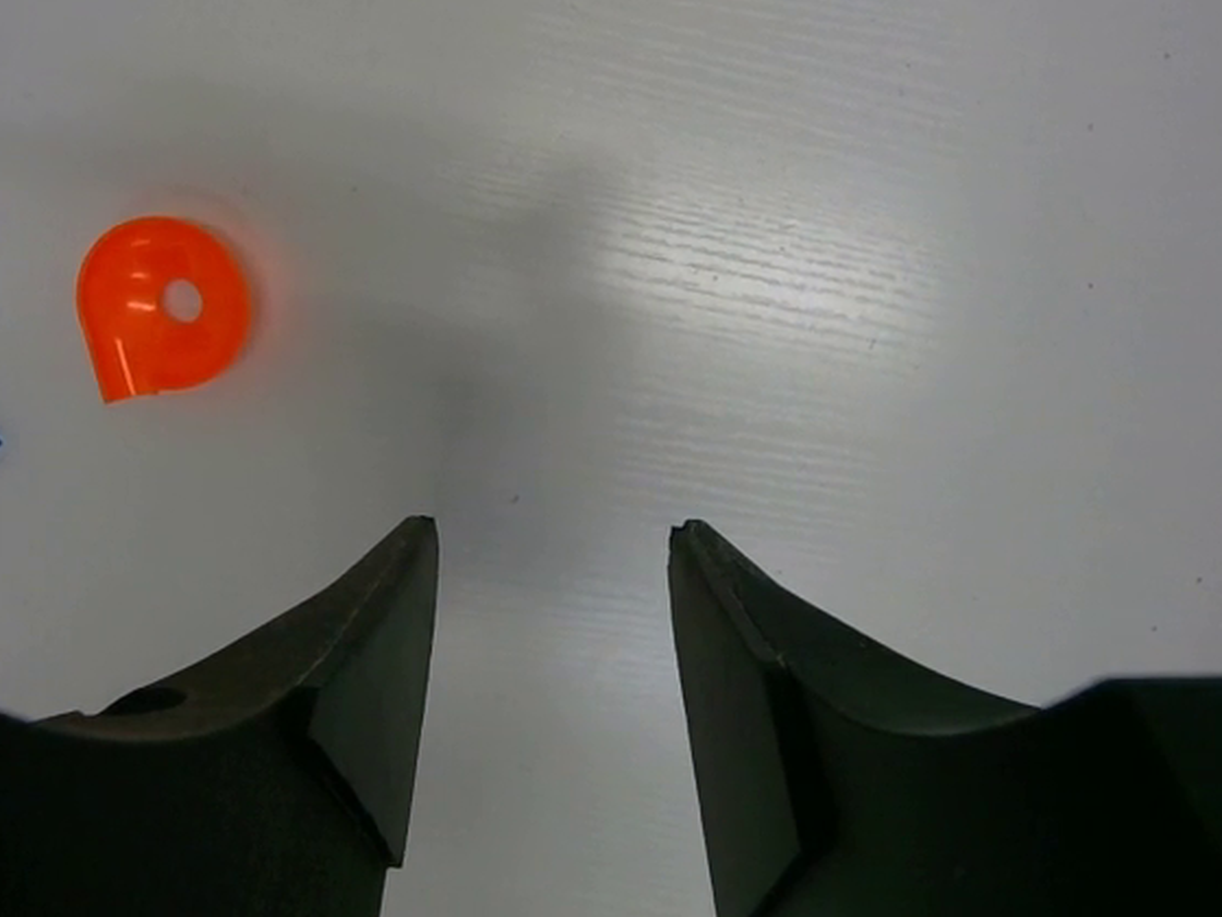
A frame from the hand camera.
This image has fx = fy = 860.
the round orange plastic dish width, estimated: 47 mm
